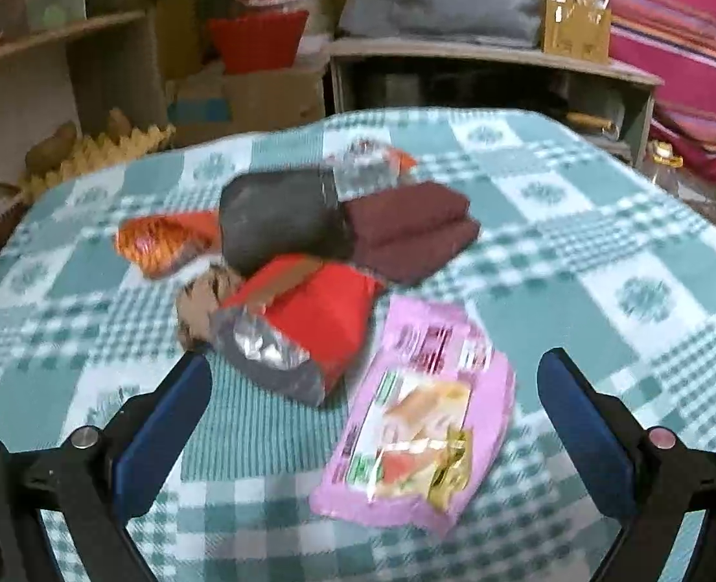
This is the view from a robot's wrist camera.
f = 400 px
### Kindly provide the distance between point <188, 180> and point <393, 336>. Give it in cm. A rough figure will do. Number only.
31

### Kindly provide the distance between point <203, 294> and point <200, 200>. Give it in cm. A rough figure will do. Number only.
19

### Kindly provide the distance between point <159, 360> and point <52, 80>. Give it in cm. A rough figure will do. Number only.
85

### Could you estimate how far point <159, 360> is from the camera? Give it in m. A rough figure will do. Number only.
0.21

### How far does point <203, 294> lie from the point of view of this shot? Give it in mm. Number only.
199

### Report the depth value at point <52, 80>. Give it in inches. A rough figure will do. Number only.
24

